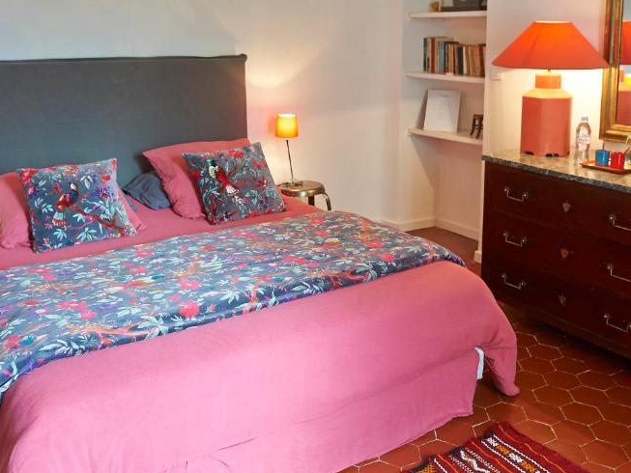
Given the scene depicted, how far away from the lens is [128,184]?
4.56 meters

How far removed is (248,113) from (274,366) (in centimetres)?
292

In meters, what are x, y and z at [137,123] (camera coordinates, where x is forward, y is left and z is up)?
(4.66, 1.04, 0.66)

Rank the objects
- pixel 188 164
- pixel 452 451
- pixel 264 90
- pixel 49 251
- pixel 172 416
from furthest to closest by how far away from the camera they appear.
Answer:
1. pixel 264 90
2. pixel 188 164
3. pixel 49 251
4. pixel 452 451
5. pixel 172 416

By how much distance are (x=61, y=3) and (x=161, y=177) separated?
1.10 m

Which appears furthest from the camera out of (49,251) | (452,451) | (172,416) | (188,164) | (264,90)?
(264,90)

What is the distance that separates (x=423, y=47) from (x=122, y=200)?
2.61 metres

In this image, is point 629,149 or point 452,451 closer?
point 452,451

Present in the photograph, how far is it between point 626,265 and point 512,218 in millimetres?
703

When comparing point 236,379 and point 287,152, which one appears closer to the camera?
point 236,379

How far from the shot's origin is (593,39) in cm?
404

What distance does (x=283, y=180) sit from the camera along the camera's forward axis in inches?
213

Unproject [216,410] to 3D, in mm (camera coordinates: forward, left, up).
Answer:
(2450, 308, -546)

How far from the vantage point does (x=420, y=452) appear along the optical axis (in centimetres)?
297

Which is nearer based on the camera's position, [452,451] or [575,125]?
[452,451]

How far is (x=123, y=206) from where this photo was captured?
13.1 ft

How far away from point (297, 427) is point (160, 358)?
1.78 feet

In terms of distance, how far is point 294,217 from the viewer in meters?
4.01

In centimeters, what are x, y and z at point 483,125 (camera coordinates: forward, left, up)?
(494, -106, 69)

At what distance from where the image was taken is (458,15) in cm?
501

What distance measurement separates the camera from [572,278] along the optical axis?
11.9ft

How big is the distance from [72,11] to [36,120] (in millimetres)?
659

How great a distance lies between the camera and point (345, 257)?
326 cm
